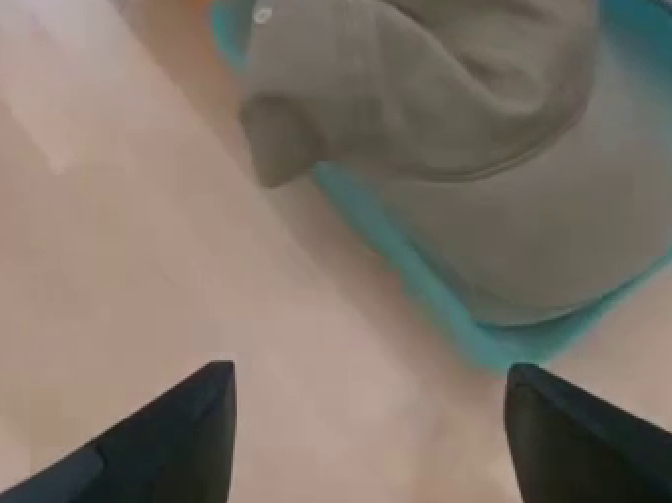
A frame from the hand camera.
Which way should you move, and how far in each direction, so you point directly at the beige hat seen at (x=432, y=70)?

Right: 36 millimeters, up: 48 millimeters

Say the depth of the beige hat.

259 millimeters

